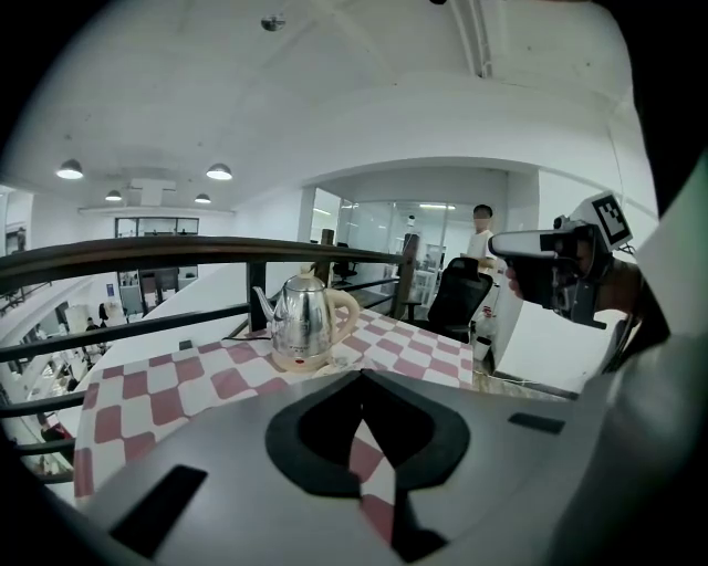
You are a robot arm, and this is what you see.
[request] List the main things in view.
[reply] kettle, checkered tablecloth, railing, office chair, person, ceiling lamps, gripper
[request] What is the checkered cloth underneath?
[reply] a silver electric kettle
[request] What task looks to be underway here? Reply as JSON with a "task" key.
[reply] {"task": "handling a kettle on a table with a gripper"}
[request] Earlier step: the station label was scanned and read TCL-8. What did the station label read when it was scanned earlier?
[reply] The station label read TCL-8.
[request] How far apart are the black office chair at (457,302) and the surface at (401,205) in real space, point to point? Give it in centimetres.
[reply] 317 centimetres.
